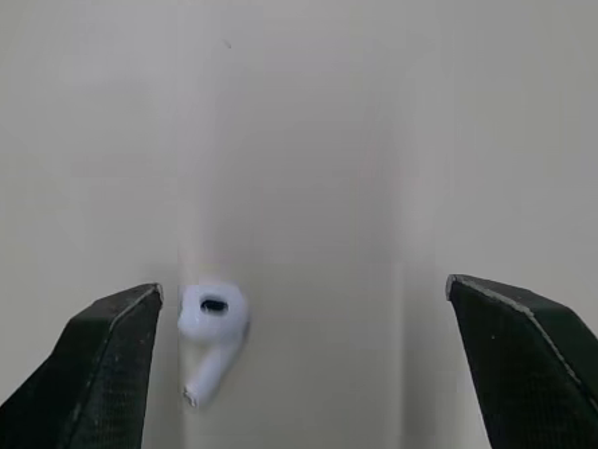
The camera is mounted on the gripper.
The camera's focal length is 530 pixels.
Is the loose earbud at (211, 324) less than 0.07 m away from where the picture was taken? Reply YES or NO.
NO

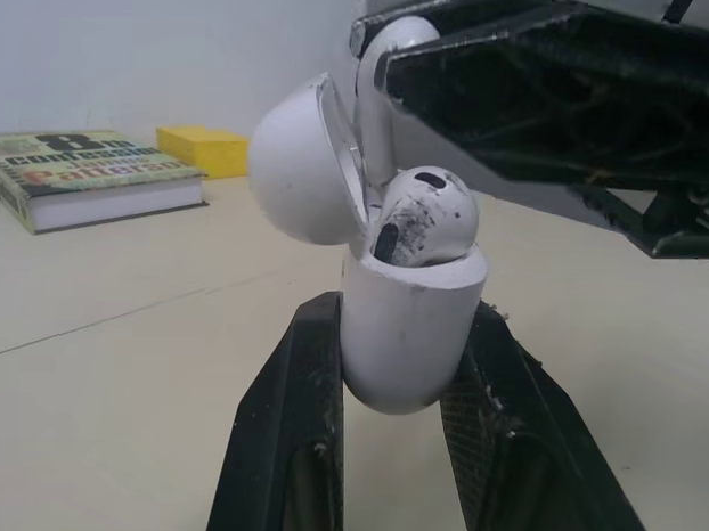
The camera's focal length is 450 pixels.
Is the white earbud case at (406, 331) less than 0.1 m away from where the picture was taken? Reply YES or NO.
YES

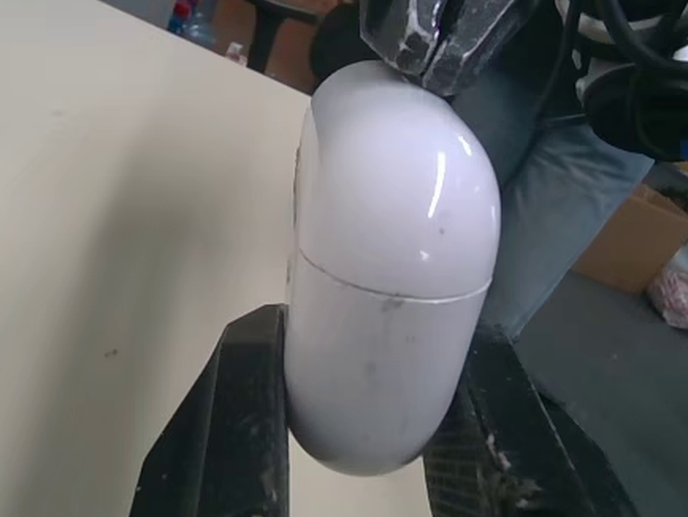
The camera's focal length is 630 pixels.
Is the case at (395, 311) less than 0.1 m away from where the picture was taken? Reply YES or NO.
YES

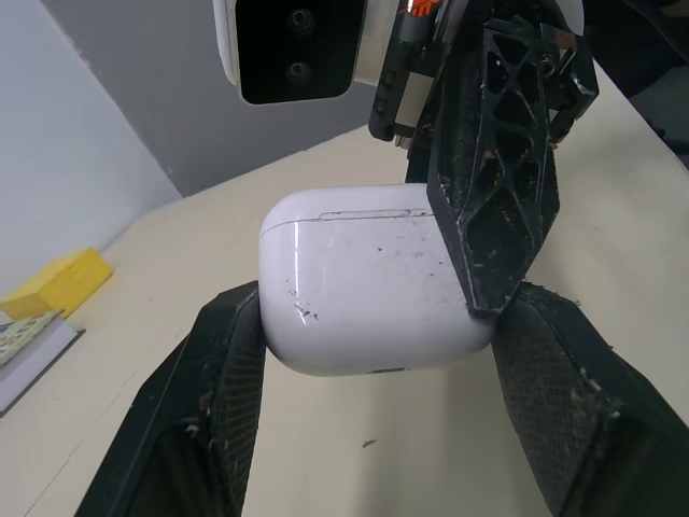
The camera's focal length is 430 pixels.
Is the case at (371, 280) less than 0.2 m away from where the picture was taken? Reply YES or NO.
YES

